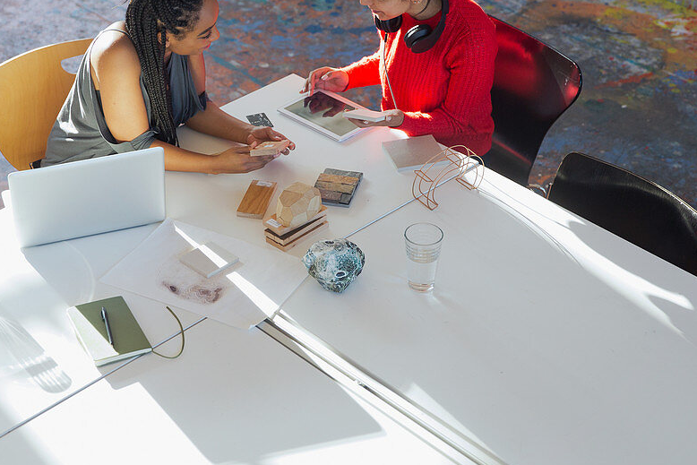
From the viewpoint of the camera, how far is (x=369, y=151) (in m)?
2.47

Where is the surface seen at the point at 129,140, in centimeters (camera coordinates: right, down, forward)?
(-65, -27, 241)

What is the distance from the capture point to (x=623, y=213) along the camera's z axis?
2.35m

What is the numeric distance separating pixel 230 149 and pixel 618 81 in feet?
8.80

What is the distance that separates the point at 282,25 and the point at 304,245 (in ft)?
9.79

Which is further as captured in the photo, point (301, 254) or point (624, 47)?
point (624, 47)

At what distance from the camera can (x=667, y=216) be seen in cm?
224

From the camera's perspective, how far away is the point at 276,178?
2362 mm

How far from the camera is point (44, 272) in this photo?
2.01 meters

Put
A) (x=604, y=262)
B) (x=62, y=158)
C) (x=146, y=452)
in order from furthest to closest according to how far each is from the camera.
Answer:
(x=62, y=158), (x=604, y=262), (x=146, y=452)

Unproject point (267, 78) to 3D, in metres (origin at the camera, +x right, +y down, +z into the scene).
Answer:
(-0.43, -0.81, 4.32)

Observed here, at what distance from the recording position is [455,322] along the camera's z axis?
1.90m

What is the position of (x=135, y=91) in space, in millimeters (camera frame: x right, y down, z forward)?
(-614, -406, 2353)

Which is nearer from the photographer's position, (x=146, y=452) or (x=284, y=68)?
(x=146, y=452)

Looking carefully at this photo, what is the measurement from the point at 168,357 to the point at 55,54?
131 centimetres

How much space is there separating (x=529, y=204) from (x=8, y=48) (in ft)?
11.3

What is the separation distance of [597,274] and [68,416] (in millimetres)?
1261

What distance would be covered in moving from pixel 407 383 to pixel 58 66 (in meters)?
1.65

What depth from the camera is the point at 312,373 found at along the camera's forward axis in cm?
178

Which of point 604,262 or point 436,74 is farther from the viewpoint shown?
point 436,74

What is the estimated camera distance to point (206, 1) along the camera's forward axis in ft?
7.67

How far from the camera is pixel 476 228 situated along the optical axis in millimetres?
2194

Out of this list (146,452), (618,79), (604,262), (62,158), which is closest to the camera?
(146,452)
